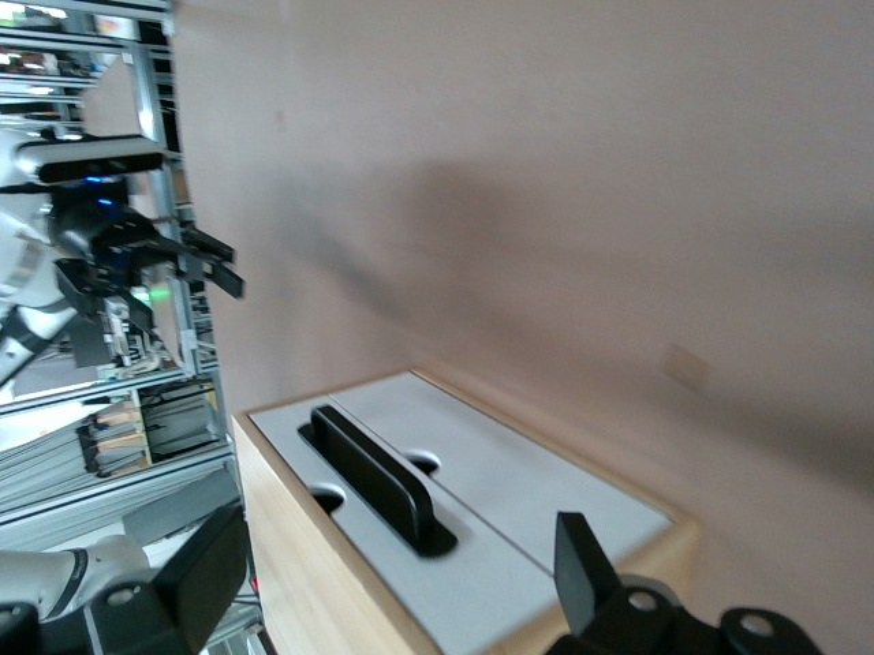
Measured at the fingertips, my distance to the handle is 18.5 centimetres.
